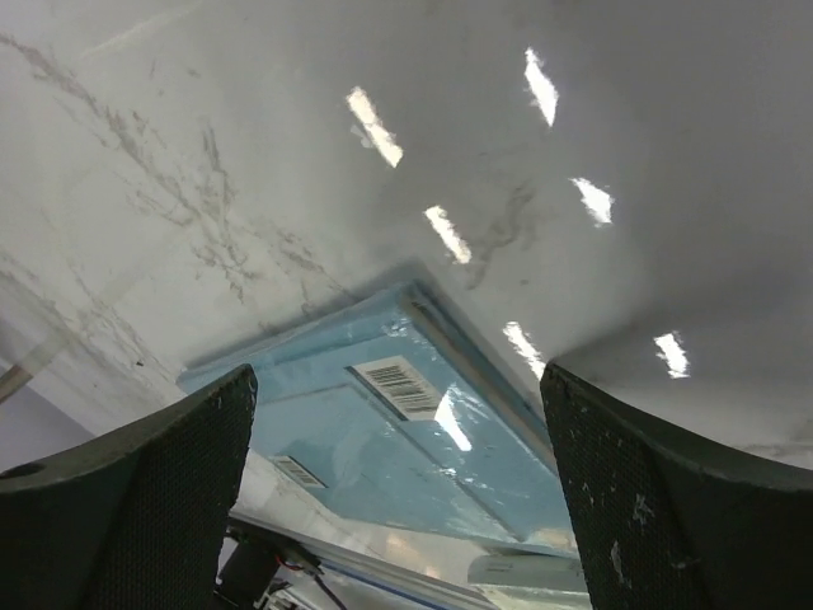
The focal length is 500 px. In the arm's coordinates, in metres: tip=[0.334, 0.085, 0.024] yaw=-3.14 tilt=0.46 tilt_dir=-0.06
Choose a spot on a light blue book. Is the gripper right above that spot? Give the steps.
Light blue book: at (385, 412)
Where the gripper would land: (410, 353)
Error right in the image ≈ -0.011 m
Error up in the image ≈ -0.045 m
Image right, in the arm's axes = (cos(yaw), sin(yaw)) = (cos(-3.14), sin(-3.14)) = (-1.000, -0.002)
Image up, in the arm's axes = (-sin(yaw), cos(yaw)) = (0.002, -1.000)
Move = error right × image right + error up × image up = -0.011 × (-1.000, -0.002) + (-0.045) × (0.002, -1.000) = (0.011, 0.045) m
Goal = tip + move = (0.334, 0.085) + (0.011, 0.045) = (0.345, 0.130) m
Distance to move = √(0.011² + 0.045²) = 0.046 m
Lined up (within 0.02 m)? 0.046 ≥ 0.02, so no
